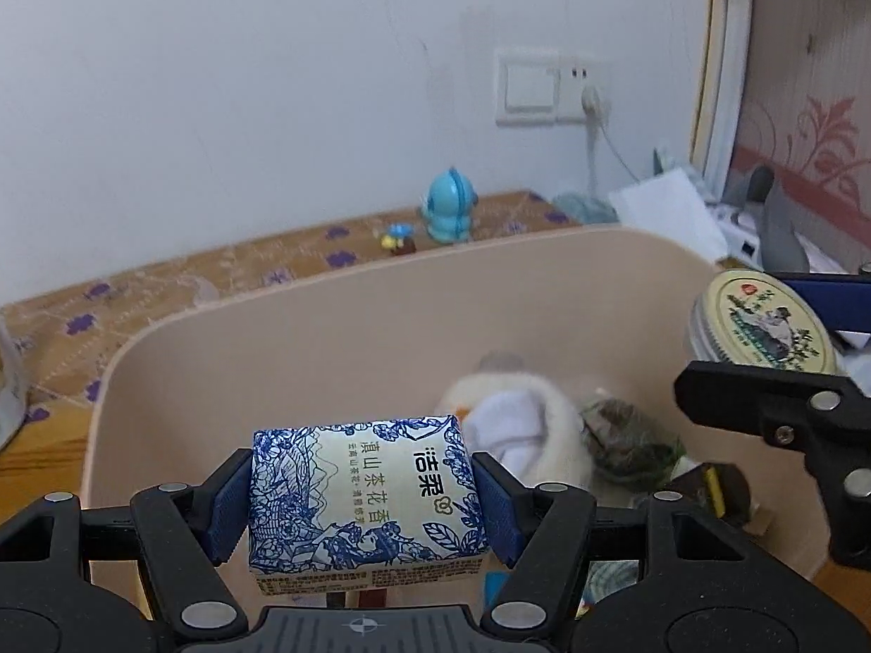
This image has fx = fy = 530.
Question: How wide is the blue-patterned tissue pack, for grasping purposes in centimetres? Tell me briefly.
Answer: 5.7 cm, roughly.

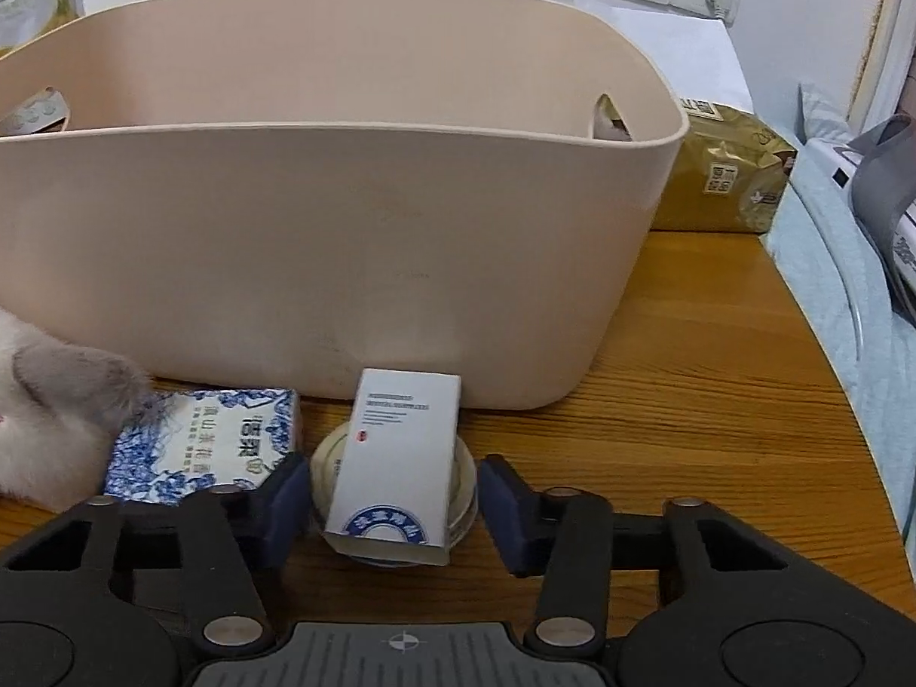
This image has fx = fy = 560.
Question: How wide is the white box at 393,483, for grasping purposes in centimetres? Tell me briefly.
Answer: 2.8 cm, roughly.

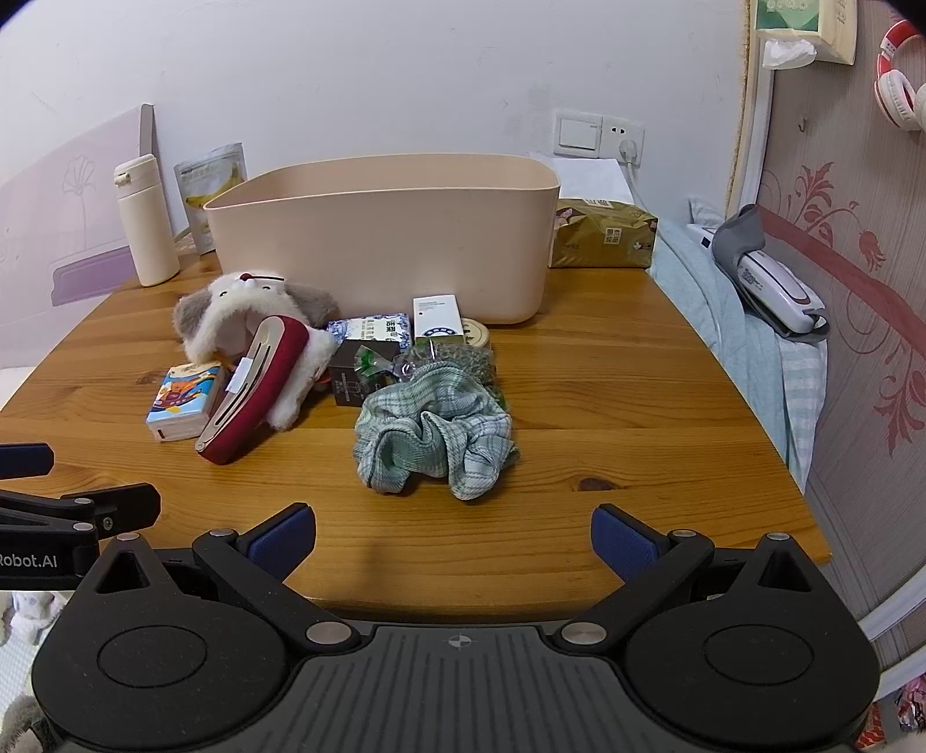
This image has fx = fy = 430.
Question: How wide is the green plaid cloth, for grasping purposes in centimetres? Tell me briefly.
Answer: 8.7 cm, roughly.

